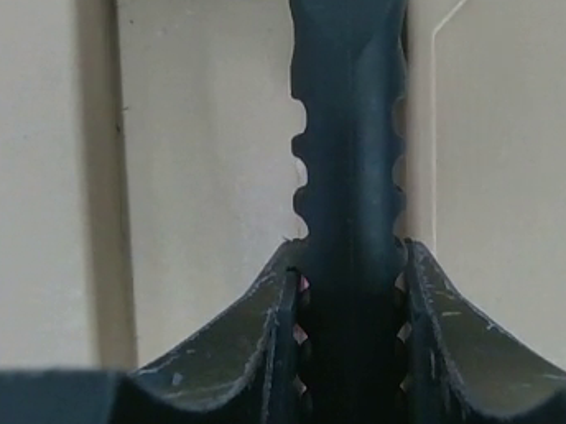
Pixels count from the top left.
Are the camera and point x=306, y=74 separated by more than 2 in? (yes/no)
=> Yes.
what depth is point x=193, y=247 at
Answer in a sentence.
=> From where the picture was taken, point x=193, y=247 is about 18.5 cm away.
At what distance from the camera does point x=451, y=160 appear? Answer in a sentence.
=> From the viewpoint of this photo, point x=451, y=160 is 16.1 cm away.
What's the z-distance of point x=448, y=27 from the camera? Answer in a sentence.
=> In this image, the depth of point x=448, y=27 is roughly 15.5 cm.
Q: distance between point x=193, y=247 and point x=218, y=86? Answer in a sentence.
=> The real-world distance between point x=193, y=247 and point x=218, y=86 is approximately 4.5 cm.
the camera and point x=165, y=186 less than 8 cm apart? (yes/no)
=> No.
